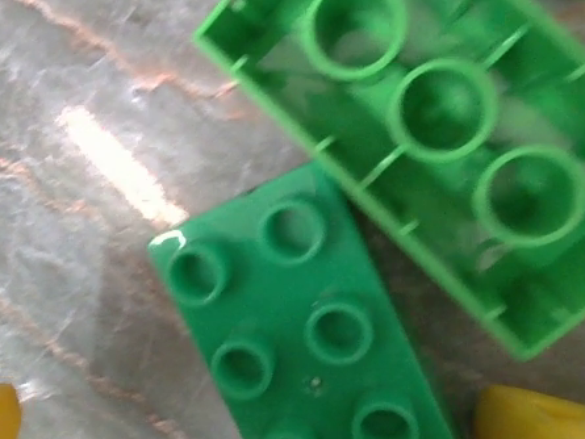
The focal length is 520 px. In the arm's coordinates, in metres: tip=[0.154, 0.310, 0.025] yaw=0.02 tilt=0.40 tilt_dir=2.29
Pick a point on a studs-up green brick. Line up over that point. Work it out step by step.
Studs-up green brick: pixel (321, 366)
Where the gripper would land: (249, 409)
Error right in the image ~ 0.013 m
Error up in the image ~ 0.014 m
Image right, in the arm's axes = (cos(yaw), sin(yaw)) = (cos(0.02), sin(0.02)) = (1.000, 0.020)
Image up, in the arm's axes = (-sin(yaw), cos(yaw)) = (-0.020, 1.000)
Move = error right * image right + error up * image up = 0.013 * (1.000, 0.020) + 0.014 * (-0.020, 1.000) = (0.013, 0.014) m
Target = tip + move = (0.154, 0.310) + (0.013, 0.014) = (0.167, 0.324) m
Length of the move = sqrt(0.013**2 + 0.014**2) = 0.019 m
Lined up before moving (within 0.02 m)? 0.019 < 0.02, so yes
